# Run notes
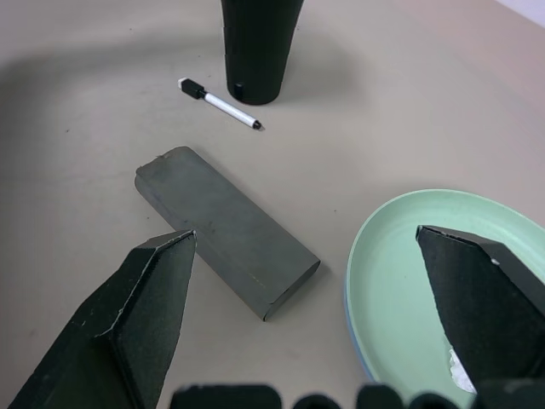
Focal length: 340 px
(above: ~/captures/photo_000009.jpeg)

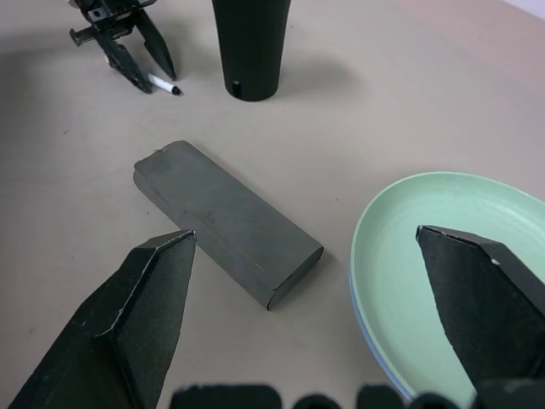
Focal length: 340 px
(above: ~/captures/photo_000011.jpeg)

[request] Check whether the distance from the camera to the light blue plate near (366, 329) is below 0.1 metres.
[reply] no
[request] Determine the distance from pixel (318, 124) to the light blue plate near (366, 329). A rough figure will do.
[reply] 0.21 metres
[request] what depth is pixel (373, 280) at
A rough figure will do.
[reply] 0.23 metres
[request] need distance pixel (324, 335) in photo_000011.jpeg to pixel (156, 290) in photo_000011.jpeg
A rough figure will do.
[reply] 0.15 metres
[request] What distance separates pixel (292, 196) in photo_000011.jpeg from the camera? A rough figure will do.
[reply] 0.27 metres
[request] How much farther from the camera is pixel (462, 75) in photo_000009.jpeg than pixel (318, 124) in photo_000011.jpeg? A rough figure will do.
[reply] 0.08 metres
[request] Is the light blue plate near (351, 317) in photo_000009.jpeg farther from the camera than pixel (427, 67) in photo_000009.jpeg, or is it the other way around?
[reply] pixel (427, 67) in photo_000009.jpeg
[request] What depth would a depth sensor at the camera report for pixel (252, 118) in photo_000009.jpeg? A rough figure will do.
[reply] 0.32 metres
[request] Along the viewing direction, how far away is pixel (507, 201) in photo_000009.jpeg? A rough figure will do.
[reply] 0.30 metres
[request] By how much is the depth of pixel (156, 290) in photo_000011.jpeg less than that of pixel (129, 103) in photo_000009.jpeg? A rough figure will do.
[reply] 0.25 metres
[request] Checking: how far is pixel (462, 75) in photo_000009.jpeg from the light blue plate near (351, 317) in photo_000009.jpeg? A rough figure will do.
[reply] 0.37 metres
